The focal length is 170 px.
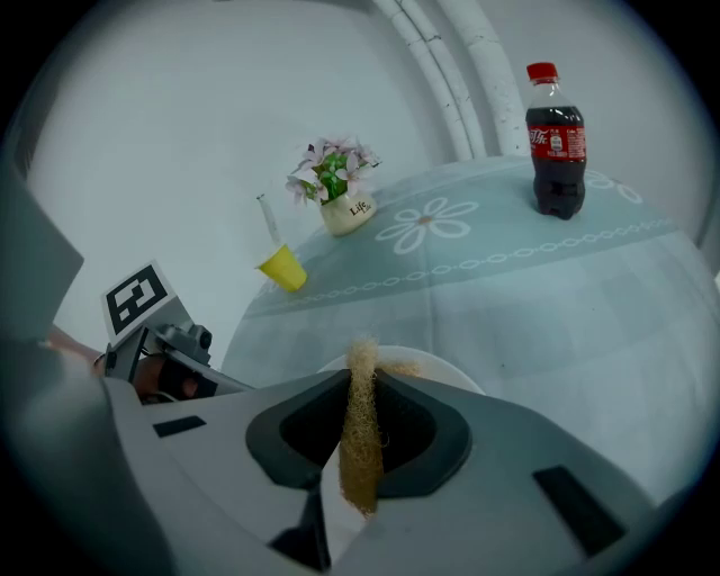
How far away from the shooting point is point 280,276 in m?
0.268

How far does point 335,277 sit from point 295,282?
0.276ft

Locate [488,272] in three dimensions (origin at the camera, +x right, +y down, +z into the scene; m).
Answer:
(0.113, -0.014, 0.131)

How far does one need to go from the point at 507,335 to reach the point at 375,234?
0.247 metres

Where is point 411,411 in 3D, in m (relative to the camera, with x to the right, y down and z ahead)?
(0.023, 0.056, 0.066)

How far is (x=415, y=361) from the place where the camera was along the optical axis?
113mm

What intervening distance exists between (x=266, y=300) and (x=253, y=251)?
44.0cm

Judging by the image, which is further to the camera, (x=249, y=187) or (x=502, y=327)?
(x=249, y=187)

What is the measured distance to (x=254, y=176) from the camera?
0.511m

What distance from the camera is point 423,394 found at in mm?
70

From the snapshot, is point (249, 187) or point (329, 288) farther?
point (249, 187)

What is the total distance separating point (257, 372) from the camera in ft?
0.622

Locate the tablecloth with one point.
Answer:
[540,305]

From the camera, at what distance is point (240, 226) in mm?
580

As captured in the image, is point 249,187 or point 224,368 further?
point 249,187

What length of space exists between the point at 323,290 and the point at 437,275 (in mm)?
158

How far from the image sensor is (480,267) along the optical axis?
13.9 centimetres

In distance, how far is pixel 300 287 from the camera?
0.960ft
